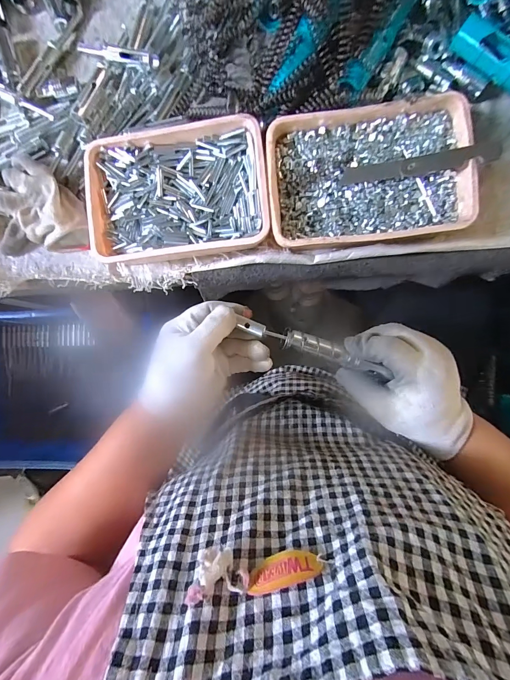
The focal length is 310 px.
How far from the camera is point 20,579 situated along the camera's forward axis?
231mm

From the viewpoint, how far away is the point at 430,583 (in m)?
0.158

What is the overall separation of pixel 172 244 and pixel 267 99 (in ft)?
0.609

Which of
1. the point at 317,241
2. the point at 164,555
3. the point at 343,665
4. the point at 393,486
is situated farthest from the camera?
the point at 317,241

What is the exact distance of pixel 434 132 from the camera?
0.325 meters

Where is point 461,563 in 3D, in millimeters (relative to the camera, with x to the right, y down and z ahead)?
(113, 122, 170)

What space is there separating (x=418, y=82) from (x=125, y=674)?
0.526 m

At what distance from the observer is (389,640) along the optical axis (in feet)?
0.404

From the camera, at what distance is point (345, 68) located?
1.014ft

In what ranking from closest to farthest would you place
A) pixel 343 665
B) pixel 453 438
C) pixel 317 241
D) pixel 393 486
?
1. pixel 343 665
2. pixel 393 486
3. pixel 453 438
4. pixel 317 241

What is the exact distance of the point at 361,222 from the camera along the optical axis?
0.342 meters

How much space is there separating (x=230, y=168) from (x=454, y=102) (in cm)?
23.6

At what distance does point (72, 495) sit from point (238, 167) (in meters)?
0.378

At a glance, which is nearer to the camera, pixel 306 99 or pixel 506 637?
pixel 506 637

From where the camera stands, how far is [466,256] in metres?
0.347

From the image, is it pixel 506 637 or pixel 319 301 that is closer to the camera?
pixel 506 637

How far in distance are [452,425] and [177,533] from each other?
23.5 cm

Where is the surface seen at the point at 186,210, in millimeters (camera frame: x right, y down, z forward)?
(-80, -151, 362)

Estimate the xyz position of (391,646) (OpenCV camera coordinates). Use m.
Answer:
(0.053, 0.120, 0.121)

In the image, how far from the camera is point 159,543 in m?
0.198

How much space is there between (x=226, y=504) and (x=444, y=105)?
425 mm

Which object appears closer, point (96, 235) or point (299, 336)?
point (299, 336)

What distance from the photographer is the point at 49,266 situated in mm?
390
